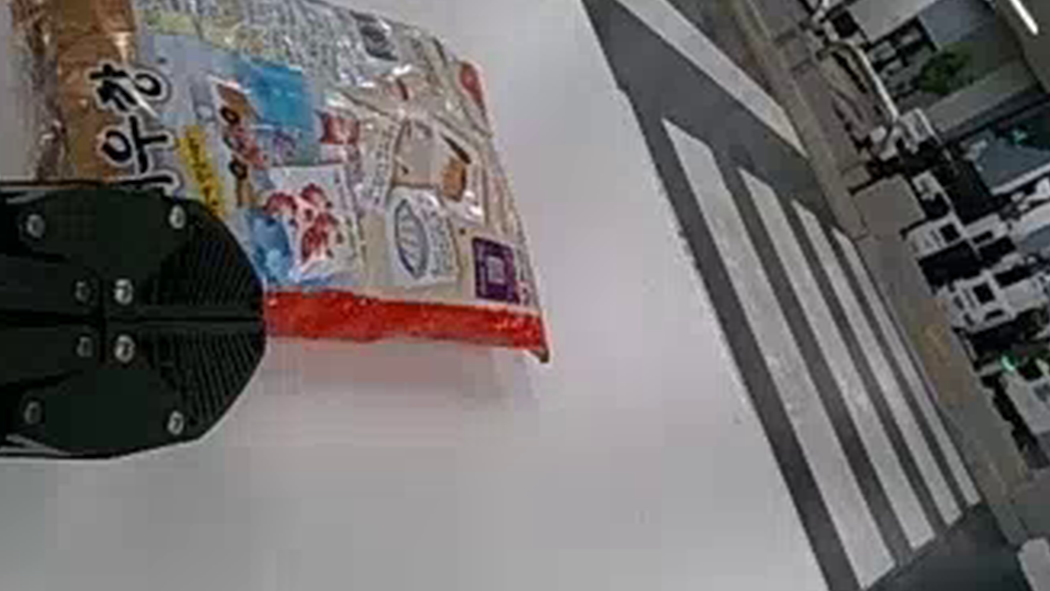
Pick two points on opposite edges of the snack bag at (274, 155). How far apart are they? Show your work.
Actual span ≈ 19.3 cm
Edges: (31, 66), (526, 247)
Span in the image = √((526 − 31)² + (247 − 66)²) = 527 px
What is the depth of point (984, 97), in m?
11.253
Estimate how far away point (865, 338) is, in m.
4.622
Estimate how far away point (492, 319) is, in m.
0.293
